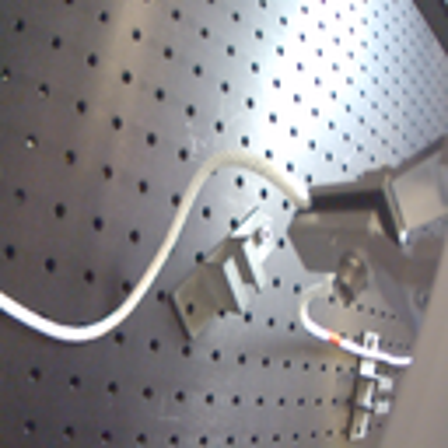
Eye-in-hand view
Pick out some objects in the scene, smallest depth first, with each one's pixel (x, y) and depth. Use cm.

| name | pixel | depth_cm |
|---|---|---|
| silver metal bracket | [218, 285] | 24.6 |
| silver metal bracket | [369, 404] | 36.2 |

